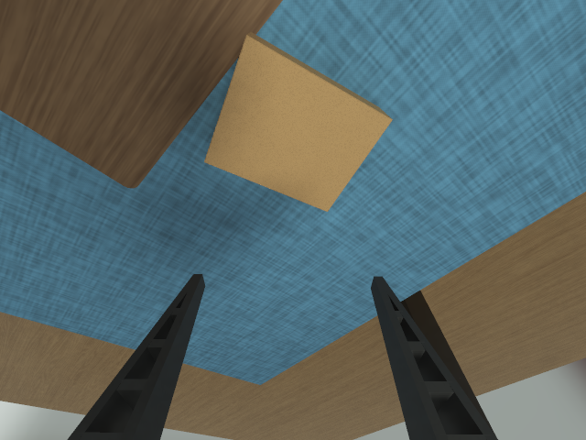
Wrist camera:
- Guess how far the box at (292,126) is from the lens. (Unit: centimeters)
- 26.0 cm
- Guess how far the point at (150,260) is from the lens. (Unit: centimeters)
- 42.3 cm
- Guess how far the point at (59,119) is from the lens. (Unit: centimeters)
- 28.9 cm
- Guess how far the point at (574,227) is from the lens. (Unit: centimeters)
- 169.0 cm
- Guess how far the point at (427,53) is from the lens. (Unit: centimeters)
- 26.7 cm
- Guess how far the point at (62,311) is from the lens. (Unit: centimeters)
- 49.0 cm
